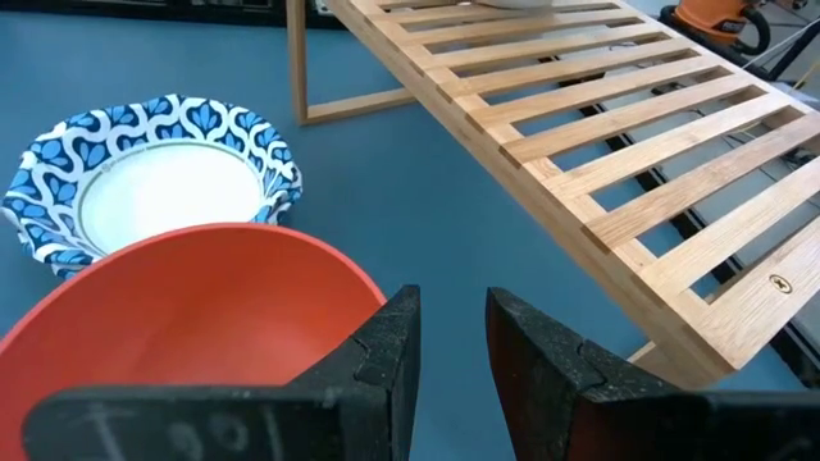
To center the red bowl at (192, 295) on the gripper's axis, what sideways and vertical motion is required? 12.5 cm to the left and 5.0 cm down
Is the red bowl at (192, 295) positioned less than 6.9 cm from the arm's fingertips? no
